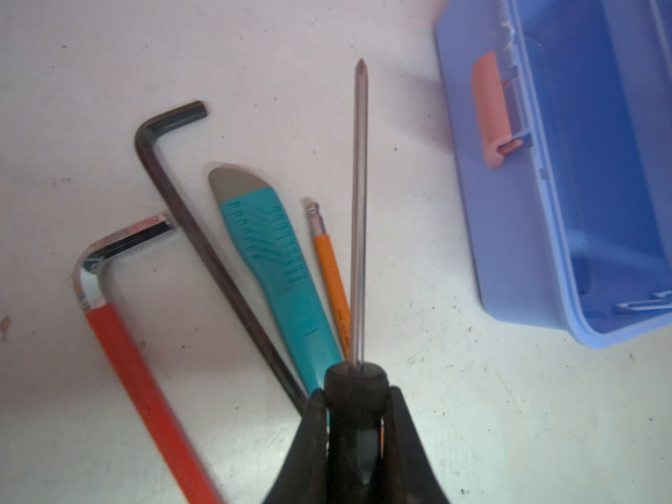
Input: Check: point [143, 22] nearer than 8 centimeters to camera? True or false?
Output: false
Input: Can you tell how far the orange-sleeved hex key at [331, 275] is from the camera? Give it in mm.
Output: Maybe 178 millimeters.
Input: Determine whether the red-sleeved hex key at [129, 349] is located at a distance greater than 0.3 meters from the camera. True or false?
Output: false
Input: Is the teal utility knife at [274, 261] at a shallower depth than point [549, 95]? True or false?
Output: true
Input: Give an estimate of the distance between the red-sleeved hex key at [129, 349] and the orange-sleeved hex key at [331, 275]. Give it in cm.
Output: Close to 10.9 centimeters.
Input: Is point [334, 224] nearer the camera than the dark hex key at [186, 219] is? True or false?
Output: false
